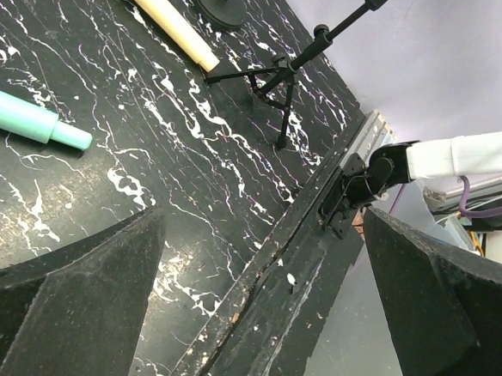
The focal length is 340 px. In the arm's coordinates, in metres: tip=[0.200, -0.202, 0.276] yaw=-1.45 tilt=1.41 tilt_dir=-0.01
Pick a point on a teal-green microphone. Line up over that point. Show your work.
Teal-green microphone: at (23, 118)
Spot straight below the gripper: (98, 288)
Error right in the picture ≈ -0.107 m
Error up in the picture ≈ 0.135 m
Picture right, in the arm's axes = (cos(yaw), sin(yaw)) = (cos(-1.45), sin(-1.45)) = (0.121, -0.993)
Picture up, in the arm's axes = (-sin(yaw), cos(yaw)) = (0.993, 0.121)
Move = error right × picture right + error up × picture up = -0.107 × (0.121, -0.993) + 0.135 × (0.993, 0.121) = (0.121, 0.123) m
New position = tip + move = (0.200, -0.202) + (0.121, 0.123) = (0.321, -0.079) m
Distance to move = √(0.121² + 0.123²) = 0.173 m
Lined up already (within 0.02 m)? 0.173 ≥ 0.02, so no
